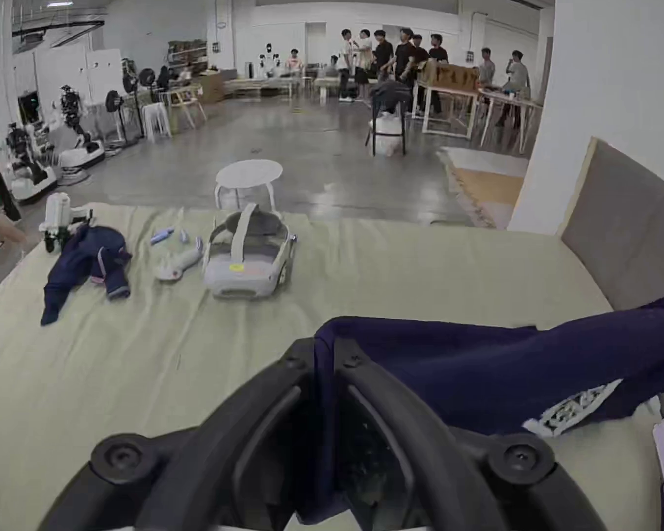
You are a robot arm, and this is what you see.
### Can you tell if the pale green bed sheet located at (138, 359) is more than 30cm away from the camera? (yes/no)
yes

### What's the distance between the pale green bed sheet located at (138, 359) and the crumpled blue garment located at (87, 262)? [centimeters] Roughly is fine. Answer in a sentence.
The distance separating the pale green bed sheet located at (138, 359) and the crumpled blue garment located at (87, 262) is roughly 36cm.

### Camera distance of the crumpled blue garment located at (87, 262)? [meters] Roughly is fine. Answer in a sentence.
Seen from the camera, the crumpled blue garment located at (87, 262) lies at a depth of 0.57m.

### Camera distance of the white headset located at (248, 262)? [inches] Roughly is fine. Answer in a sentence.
From where the picture was taken, the white headset located at (248, 262) is about 22in away.

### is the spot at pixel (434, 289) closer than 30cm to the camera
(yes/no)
no

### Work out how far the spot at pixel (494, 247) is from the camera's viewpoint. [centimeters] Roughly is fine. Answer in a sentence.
The estimated depth of the spot at pixel (494, 247) from the camera is 76cm.

